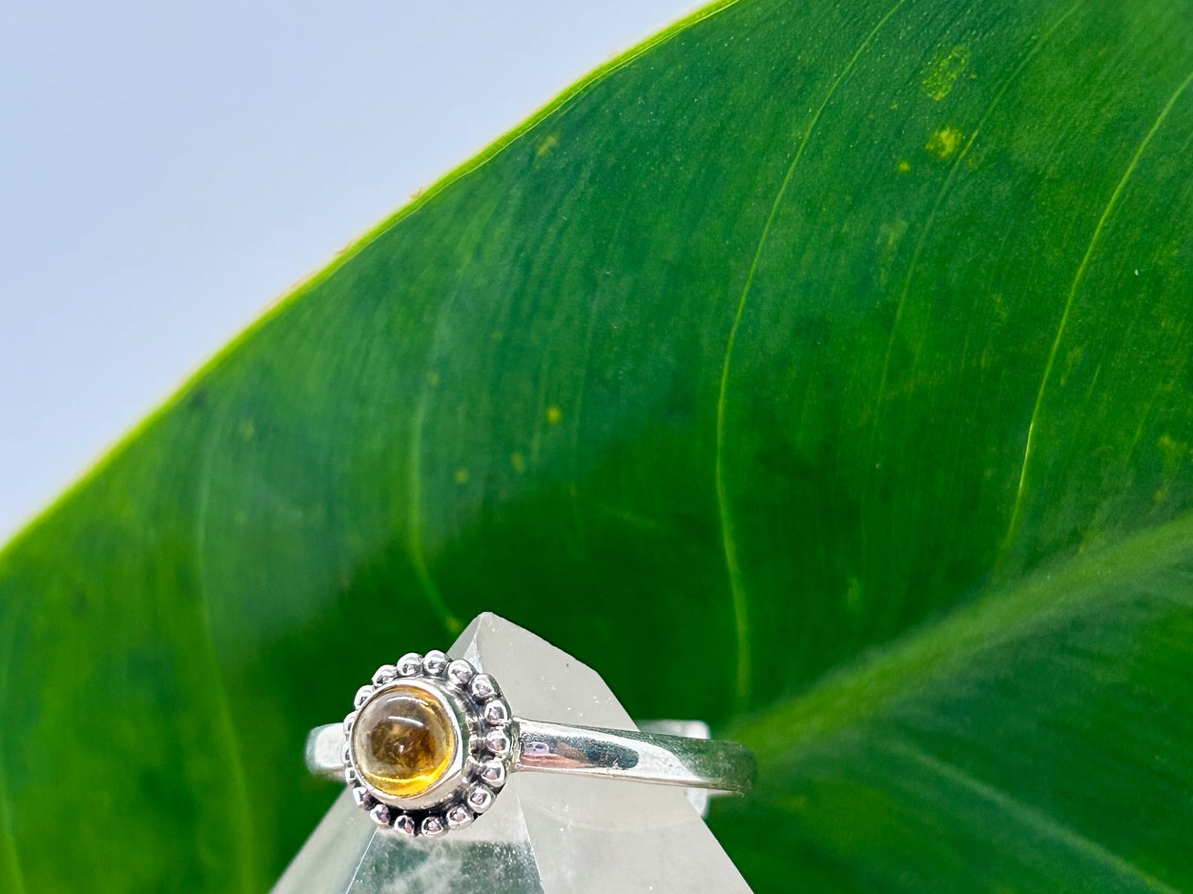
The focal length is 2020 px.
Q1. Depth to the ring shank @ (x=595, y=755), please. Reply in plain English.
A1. As far as I can tell, the ring shank @ (x=595, y=755) is 89 mm from the camera.

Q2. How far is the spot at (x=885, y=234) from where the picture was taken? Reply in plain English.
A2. The image puts the spot at (x=885, y=234) at a depth of 100 mm.

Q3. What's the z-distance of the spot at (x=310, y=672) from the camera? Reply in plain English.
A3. The spot at (x=310, y=672) is at a depth of 112 mm.

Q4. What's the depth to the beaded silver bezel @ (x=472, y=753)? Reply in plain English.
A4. The beaded silver bezel @ (x=472, y=753) lies at roughly 88 mm from the camera.

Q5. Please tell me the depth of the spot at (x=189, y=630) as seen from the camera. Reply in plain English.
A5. Seen from the camera, the spot at (x=189, y=630) lies at a depth of 113 mm.

